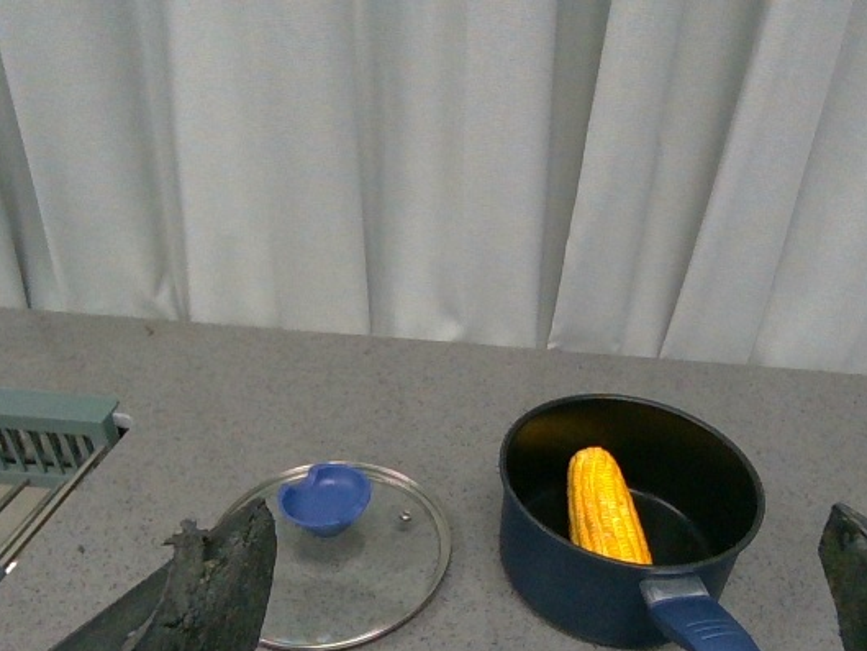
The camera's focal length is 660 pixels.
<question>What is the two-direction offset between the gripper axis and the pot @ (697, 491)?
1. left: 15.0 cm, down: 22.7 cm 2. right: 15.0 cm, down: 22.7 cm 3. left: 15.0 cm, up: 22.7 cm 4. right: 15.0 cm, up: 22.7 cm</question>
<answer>2</answer>
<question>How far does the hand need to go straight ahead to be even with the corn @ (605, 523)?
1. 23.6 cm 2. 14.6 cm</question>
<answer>1</answer>
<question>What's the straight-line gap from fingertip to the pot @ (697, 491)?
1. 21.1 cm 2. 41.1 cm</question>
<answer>2</answer>
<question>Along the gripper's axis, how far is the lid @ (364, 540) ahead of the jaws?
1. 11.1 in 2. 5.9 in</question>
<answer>1</answer>
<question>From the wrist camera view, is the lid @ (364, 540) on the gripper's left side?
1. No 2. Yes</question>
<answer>2</answer>
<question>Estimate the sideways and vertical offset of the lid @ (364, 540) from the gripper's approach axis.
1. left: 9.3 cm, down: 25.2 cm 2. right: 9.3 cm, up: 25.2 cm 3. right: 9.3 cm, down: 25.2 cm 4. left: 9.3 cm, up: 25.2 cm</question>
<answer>1</answer>
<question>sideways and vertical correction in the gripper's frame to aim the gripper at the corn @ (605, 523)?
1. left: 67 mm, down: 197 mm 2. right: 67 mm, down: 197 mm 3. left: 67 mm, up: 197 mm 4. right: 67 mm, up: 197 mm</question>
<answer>2</answer>
